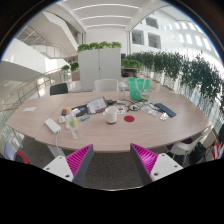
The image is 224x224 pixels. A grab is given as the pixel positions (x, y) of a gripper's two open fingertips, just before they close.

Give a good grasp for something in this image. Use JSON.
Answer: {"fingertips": [[64, 116], [75, 111]]}

